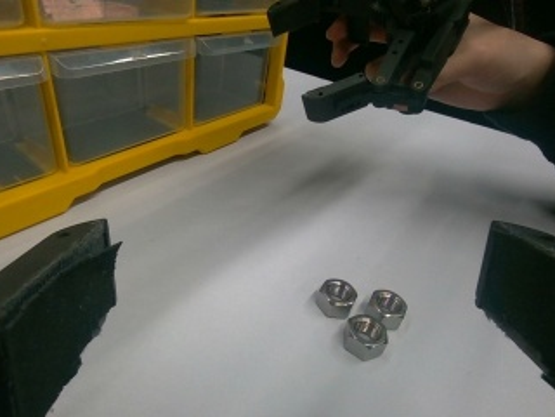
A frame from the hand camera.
### What's the camera's distance to the point at (541, 145) in cm? Use a full sentence.
The camera is separated from the point at (541, 145) by 32.9 centimeters.

### What's the camera's distance to the point at (458, 195) in cm? Use a full sentence.
The camera is separated from the point at (458, 195) by 37.7 centimeters.

### What's the camera's distance to the point at (59, 143) in cm? Use a full sentence.
The camera is separated from the point at (59, 143) by 25.1 centimeters.

### What's the camera's distance to the point at (503, 124) in cm? Use a full sentence.
The camera is separated from the point at (503, 124) by 32.5 centimeters.

### What's the camera's distance to the point at (299, 277) in cm? Use a full sentence.
The camera is separated from the point at (299, 277) by 25.0 centimeters.

### What's the camera's distance to the point at (229, 106) in cm? Use a full sentence.
The camera is separated from the point at (229, 106) by 38.7 centimeters.

